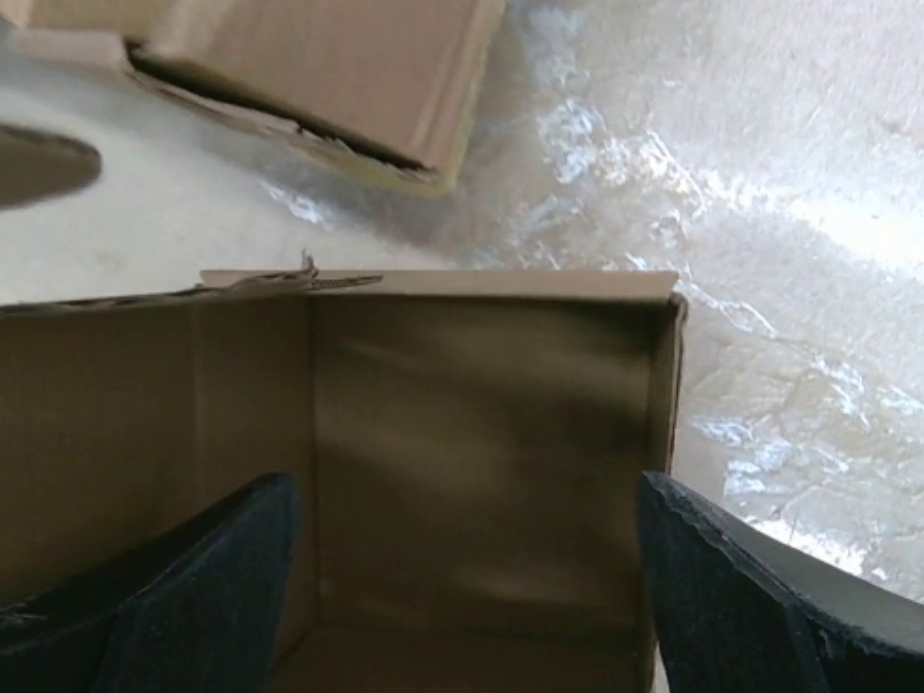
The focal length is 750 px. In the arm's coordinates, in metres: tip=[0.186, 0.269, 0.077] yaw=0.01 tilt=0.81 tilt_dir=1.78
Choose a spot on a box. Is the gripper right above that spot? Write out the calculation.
Box: pixel (339, 50)
Spot straight below the gripper: (511, 446)
Gap right in the image ≈ -0.015 m
Gap up in the image ≈ 0.077 m
Image right, in the arm's axes = (cos(yaw), sin(yaw)) = (cos(0.01), sin(0.01)) = (1.000, 0.010)
Image up, in the arm's axes = (-sin(yaw), cos(yaw)) = (-0.010, 1.000)
Move = gap right · image right + gap up · image up = -0.015 · (1.000, 0.010) + 0.077 · (-0.010, 1.000) = (-0.016, 0.077) m
New position = tip + move = (0.186, 0.269) + (-0.016, 0.077) = (0.170, 0.346) m
Distance to move = √((-0.016)² + 0.077²) = 0.079 m
Lined up (within 0.02 m)? 0.079 ≥ 0.02, so no
